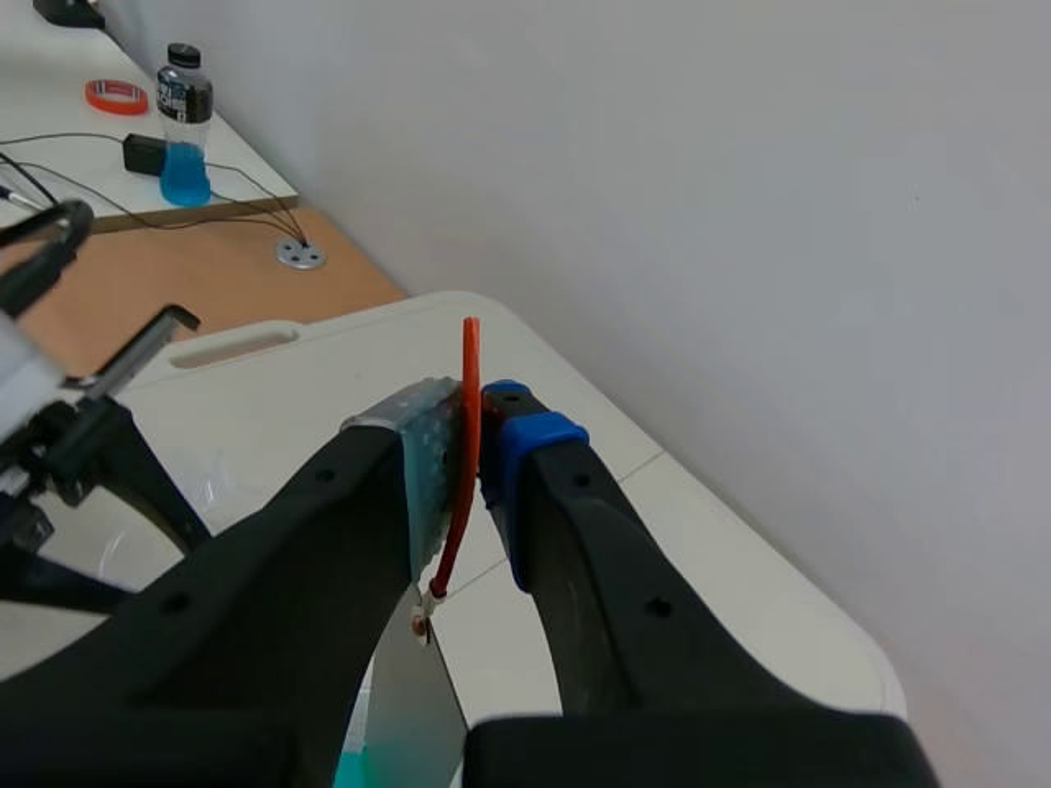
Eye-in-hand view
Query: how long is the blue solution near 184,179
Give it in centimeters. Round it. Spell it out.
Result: nine centimetres
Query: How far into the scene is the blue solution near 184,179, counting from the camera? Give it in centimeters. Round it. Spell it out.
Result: ninety-five centimetres
